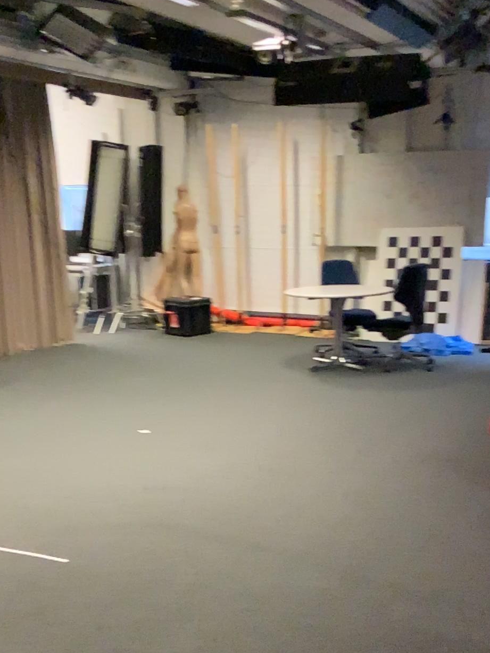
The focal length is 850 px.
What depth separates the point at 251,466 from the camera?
16.1ft

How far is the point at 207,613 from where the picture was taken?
123 inches

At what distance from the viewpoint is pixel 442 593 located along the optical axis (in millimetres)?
3238

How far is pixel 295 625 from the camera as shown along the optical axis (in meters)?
3.02

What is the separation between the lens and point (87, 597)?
3.25 m

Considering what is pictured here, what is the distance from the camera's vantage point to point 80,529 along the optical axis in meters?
3.95
